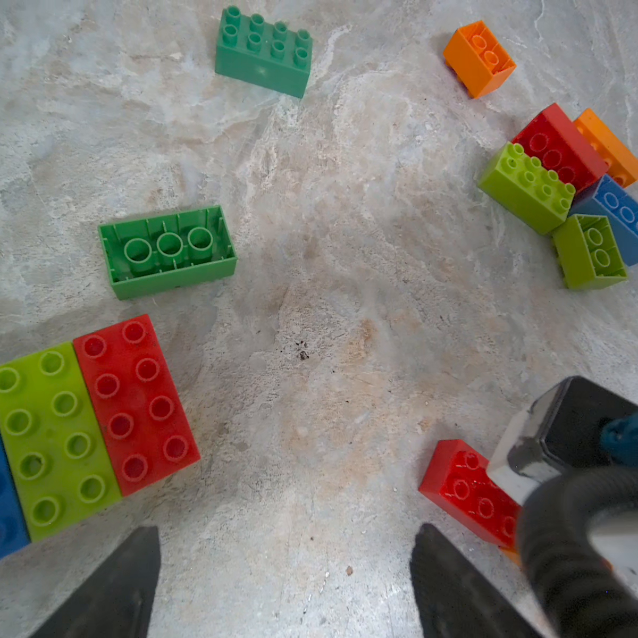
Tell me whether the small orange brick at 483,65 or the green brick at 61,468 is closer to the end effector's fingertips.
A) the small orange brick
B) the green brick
B) the green brick

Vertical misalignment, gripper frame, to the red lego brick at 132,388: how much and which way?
Up by 0.4 cm.

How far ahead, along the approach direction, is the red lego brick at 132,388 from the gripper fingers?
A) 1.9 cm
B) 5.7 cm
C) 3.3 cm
B) 5.7 cm

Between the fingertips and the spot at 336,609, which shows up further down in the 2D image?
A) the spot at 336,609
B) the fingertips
A) the spot at 336,609

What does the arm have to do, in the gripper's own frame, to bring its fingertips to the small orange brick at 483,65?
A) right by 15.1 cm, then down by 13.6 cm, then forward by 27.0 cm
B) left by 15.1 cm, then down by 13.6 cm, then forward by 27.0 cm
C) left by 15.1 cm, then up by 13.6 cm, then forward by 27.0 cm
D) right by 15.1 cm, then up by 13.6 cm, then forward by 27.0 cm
D) right by 15.1 cm, then up by 13.6 cm, then forward by 27.0 cm

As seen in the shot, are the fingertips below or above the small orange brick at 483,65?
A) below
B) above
A) below

